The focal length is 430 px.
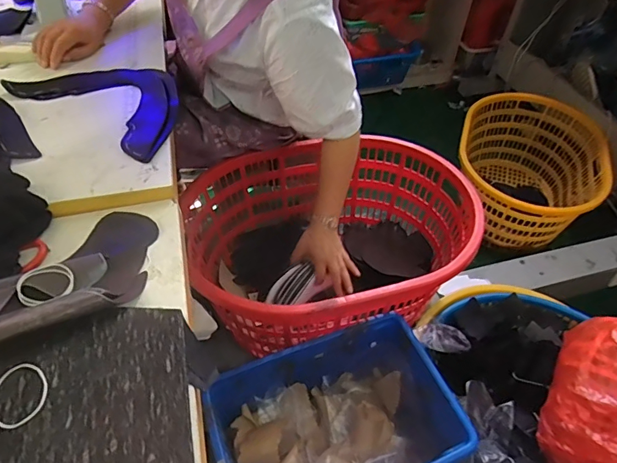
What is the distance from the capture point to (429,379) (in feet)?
2.483

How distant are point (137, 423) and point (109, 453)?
3.2 centimetres

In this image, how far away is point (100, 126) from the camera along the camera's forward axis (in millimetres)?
694

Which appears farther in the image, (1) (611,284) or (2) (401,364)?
(1) (611,284)

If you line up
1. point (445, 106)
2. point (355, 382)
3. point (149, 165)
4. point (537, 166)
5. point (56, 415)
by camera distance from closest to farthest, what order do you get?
point (56, 415)
point (149, 165)
point (355, 382)
point (537, 166)
point (445, 106)

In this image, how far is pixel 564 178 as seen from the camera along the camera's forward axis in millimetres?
1689

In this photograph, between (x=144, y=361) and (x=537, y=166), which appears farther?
(x=537, y=166)

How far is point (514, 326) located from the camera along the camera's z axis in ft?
3.466

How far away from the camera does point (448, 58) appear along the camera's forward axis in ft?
6.925

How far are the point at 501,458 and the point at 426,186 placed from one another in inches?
23.77

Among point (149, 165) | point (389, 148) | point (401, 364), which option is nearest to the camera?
point (149, 165)

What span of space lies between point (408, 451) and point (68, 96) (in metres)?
0.899

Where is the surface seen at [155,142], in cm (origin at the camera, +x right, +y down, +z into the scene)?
(-22.7, -13.2, 64.3)

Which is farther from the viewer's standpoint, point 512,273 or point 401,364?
point 512,273

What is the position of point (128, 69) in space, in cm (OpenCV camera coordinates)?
(-32.3, -29.2, 77.8)

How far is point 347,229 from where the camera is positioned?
3.820 feet

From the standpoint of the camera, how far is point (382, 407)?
0.888 metres

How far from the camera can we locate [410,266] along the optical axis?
1.093 metres

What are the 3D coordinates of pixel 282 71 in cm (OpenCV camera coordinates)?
(-4.6, -28.1, 75.8)

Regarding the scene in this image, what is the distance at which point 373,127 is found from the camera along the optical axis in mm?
2153

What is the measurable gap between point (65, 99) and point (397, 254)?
2.624 ft

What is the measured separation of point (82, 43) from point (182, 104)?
20.9 centimetres

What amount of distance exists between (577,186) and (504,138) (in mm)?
350
